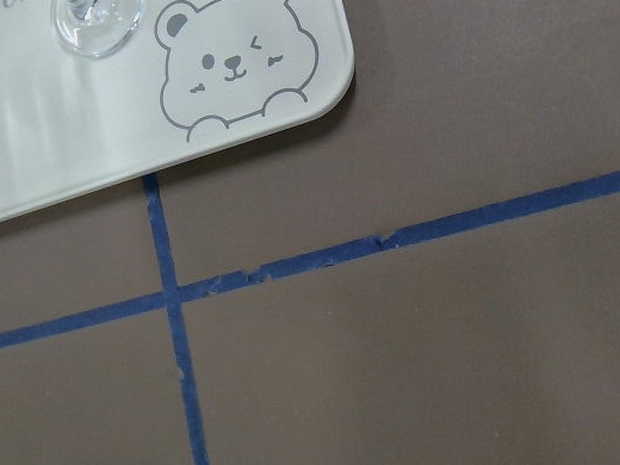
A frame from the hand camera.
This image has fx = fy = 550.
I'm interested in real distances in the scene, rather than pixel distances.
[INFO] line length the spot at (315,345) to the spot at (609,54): 21.1cm
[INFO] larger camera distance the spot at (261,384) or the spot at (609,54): The spot at (261,384)
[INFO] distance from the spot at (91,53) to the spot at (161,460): 25.8cm
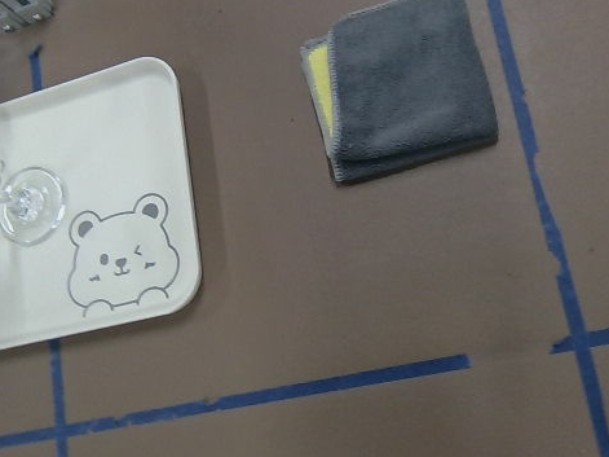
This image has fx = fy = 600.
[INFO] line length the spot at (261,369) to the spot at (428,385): 12.2cm
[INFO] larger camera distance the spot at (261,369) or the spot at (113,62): The spot at (113,62)
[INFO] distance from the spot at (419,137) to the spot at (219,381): 23.3cm
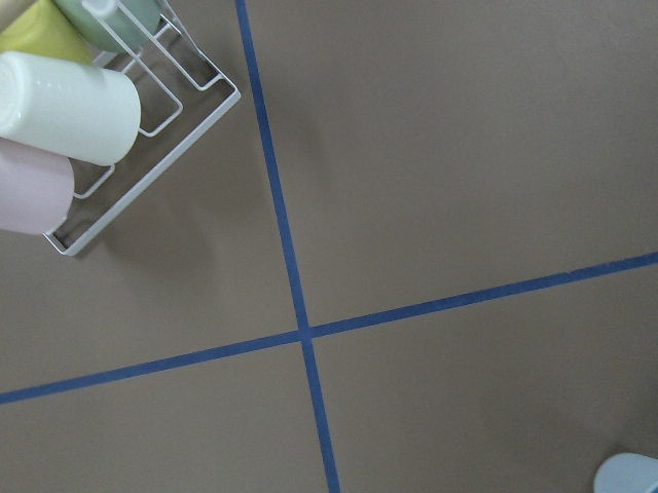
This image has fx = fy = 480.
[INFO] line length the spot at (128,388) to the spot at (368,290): 23.8cm
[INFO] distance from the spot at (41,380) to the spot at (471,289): 40.5cm
